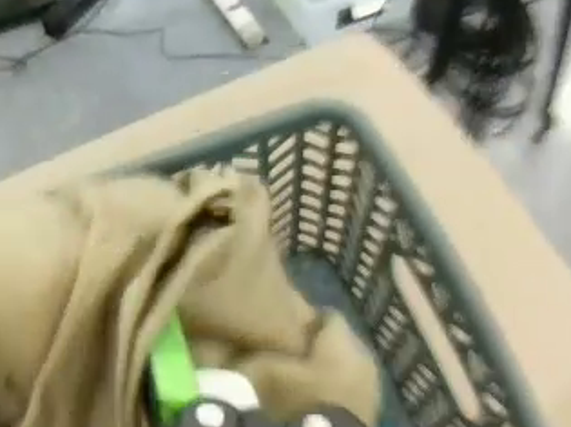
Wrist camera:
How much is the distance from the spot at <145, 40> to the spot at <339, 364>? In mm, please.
About 1723 millimetres.

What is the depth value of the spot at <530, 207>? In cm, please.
That's 145.8 centimetres.

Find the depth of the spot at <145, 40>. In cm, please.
Close to 174.6 centimetres.

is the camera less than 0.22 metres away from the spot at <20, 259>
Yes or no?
Yes.

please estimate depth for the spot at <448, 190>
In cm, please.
The spot at <448, 190> sits about 42.8 centimetres away.

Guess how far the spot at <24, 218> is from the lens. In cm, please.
The camera is 13.7 centimetres from the spot at <24, 218>.

